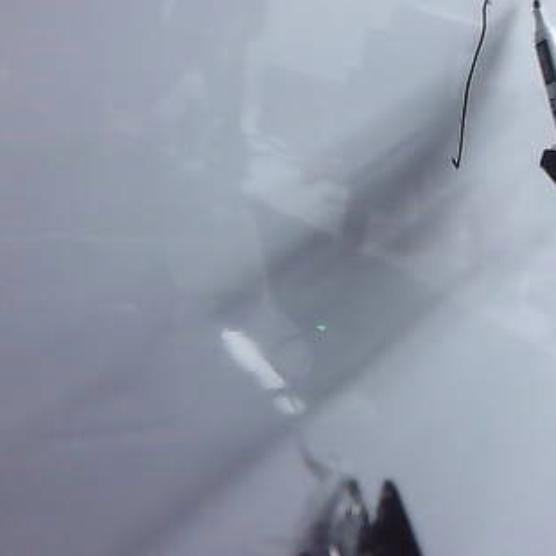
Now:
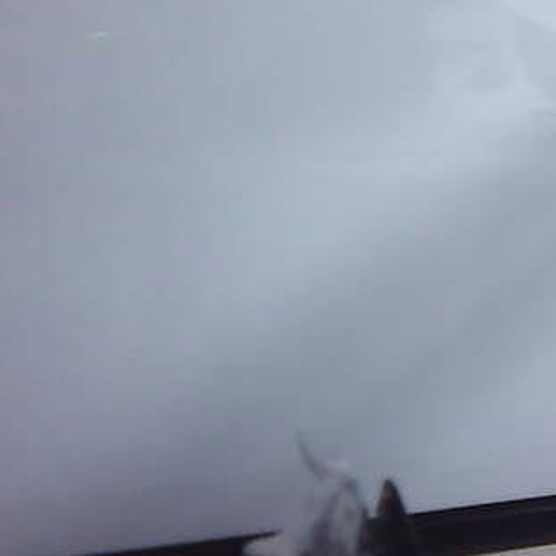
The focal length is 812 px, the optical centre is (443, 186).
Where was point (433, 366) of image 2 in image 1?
out of view
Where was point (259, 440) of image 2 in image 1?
out of view
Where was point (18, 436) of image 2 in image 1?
out of view
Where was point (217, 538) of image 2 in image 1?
out of view
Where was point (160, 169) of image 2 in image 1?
out of view
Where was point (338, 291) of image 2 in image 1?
out of view
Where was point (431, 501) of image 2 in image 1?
out of view
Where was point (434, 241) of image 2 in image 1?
out of view
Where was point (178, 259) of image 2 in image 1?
out of view
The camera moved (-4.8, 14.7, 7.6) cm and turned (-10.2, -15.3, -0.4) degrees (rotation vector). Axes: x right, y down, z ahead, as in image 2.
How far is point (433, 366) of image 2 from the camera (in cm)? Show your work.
In image 1: out of view, so can't triangulate
Depth by eye ≈ 47.7 cm
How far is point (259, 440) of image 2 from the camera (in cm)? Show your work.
In image 1: out of view, so can't triangulate
Depth by eye ≈ 45.8 cm
